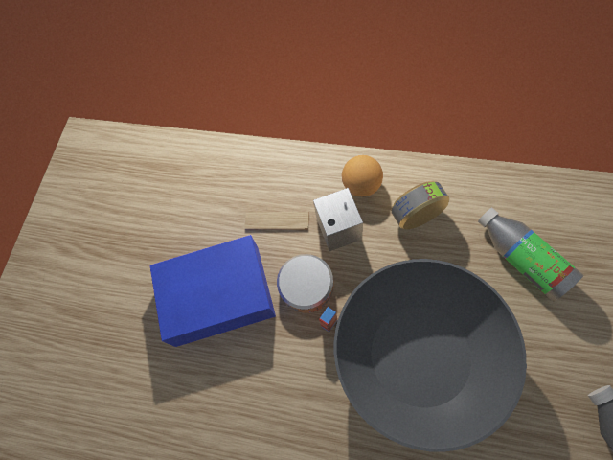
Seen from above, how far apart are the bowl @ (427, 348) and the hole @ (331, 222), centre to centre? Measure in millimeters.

220

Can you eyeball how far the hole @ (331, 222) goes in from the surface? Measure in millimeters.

14

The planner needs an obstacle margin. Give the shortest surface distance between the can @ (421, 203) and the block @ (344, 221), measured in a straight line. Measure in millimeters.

52

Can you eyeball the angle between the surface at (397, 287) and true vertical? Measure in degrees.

39

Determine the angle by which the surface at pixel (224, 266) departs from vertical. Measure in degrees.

90

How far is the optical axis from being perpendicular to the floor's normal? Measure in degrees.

67

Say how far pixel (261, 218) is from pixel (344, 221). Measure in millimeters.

156

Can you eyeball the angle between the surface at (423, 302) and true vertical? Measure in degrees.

50

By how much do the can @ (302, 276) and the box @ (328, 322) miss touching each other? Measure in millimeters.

14

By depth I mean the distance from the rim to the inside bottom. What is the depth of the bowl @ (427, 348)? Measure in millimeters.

72

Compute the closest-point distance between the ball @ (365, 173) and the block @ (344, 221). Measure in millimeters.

12

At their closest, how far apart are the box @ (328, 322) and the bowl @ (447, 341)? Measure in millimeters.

14

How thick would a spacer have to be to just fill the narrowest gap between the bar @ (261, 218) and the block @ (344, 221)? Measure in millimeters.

13

